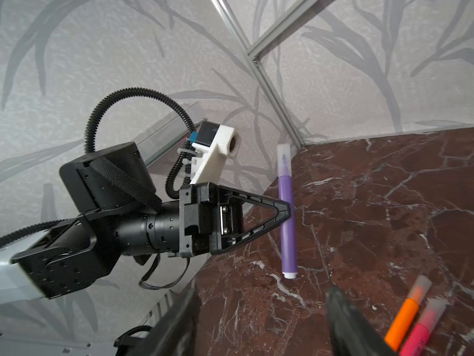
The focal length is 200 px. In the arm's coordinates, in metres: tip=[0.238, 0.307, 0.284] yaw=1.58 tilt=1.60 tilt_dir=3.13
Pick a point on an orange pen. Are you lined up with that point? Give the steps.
Orange pen: pixel (410, 307)
Going straight down, the gripper lands: below the image
Error right in the image ≈ 0.069 m
Error up in the image ≈ 0.109 m
Image right, in the arm's axes = (cos(yaw), sin(yaw)) = (cos(1.58), sin(1.58)) = (-0.009, 1.000)
Image up, in the arm's axes = (-sin(yaw), cos(yaw)) = (-1.000, -0.009)
Move = error right × image right + error up × image up = 0.069 × (-0.009, 1.000) + 0.109 × (-1.000, -0.009) = (-0.110, 0.068) m
New position = tip + move = (0.238, 0.307) + (-0.110, 0.068) = (0.128, 0.375) m
Distance to move = √((-0.110)² + 0.068²) = 0.129 m
Lined up (within 0.02 m)? 0.129 ≥ 0.02, so no
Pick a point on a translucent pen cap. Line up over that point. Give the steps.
Translucent pen cap: pixel (283, 157)
Going straight down, the gripper lands: below the image
Error right in the image ≈ 0.030 m
Error up in the image ≈ 0.154 m
Image right, in the arm's axes = (cos(yaw), sin(yaw)) = (cos(1.58), sin(1.58)) = (-0.009, 1.000)
Image up, in the arm's axes = (-sin(yaw), cos(yaw)) = (-1.000, -0.009)
Move = error right × image right + error up × image up = 0.030 × (-0.009, 1.000) + 0.154 × (-1.000, -0.009) = (-0.154, 0.029) m
New position = tip + move = (0.238, 0.307) + (-0.154, 0.029) = (0.084, 0.336) m
Distance to move = √((-0.154)² + 0.029²) = 0.157 m
Lined up before moving (within 0.02 m)? 0.157 ≥ 0.02, so no
